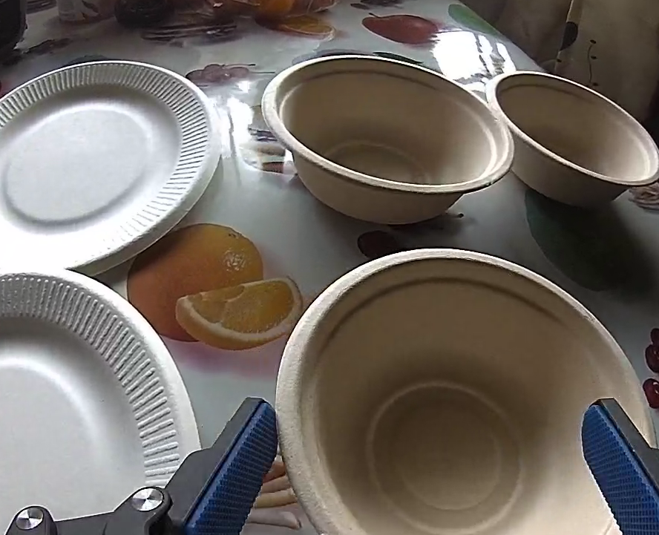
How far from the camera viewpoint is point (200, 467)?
8.7 centimetres

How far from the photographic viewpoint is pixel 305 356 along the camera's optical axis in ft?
0.405

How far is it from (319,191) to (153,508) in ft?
0.552

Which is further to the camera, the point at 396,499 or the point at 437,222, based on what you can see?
the point at 437,222

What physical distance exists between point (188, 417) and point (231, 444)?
0.059 m

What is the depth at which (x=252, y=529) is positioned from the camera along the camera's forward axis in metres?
0.137

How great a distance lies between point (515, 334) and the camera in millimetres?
146

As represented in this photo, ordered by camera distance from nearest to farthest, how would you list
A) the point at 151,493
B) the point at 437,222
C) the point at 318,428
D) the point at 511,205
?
the point at 151,493 < the point at 318,428 < the point at 437,222 < the point at 511,205

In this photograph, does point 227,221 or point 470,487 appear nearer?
point 470,487

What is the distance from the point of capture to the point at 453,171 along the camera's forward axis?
24.7 centimetres

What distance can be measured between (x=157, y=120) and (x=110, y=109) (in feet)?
0.127

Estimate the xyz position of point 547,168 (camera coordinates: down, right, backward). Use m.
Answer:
(-0.059, 0.123, -0.237)

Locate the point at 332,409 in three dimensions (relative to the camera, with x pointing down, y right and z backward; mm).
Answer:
(43, 0, -134)

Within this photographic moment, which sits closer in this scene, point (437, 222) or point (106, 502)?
point (106, 502)

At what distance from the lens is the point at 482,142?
23.4 centimetres

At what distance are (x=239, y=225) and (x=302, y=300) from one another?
54 mm

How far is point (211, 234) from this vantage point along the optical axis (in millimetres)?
218

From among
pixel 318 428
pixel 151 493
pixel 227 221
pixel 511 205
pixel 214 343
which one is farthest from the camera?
pixel 511 205

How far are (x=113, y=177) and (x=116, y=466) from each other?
15.5 centimetres

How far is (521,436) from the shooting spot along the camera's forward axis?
5.54 inches

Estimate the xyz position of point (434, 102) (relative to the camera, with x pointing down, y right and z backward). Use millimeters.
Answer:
(-101, 60, -259)

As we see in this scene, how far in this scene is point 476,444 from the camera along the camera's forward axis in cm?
14.4

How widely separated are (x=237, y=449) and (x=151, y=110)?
23.9cm
